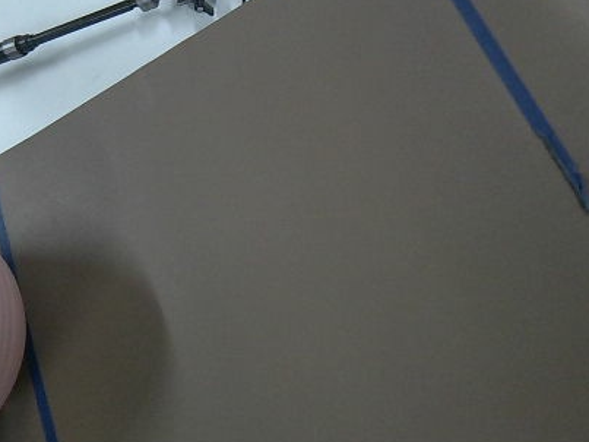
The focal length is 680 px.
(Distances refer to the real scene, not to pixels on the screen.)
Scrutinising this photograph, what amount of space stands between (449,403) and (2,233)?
37.8 cm

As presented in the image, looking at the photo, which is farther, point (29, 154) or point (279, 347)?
point (29, 154)

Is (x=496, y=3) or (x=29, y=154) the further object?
(x=29, y=154)

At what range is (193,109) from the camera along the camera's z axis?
1.693ft

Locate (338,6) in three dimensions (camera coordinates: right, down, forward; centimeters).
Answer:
(3.1, -15.4, 49.3)

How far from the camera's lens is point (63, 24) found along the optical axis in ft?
2.251

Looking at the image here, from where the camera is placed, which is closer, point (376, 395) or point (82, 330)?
point (376, 395)

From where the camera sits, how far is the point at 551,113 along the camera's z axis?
0.426 meters

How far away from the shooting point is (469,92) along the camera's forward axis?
0.446 metres

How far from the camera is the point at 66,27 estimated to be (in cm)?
68.3

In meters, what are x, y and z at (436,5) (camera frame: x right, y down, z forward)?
(0.095, -0.146, 0.467)

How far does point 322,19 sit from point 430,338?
0.780 ft

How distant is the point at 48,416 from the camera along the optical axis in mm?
499

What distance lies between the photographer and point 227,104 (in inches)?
19.96

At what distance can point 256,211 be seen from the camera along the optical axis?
479mm

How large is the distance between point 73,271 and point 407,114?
277mm

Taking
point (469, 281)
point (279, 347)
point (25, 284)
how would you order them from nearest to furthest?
point (469, 281) → point (279, 347) → point (25, 284)

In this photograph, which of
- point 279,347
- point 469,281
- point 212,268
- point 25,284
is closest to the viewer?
point 469,281

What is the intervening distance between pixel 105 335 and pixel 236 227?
0.129 meters

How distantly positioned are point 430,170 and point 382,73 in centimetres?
7.8

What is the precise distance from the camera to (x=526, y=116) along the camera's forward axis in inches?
16.98

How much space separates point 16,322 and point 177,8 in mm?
353

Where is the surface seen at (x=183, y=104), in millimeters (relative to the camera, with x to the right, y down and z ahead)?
(-86, -90, 520)
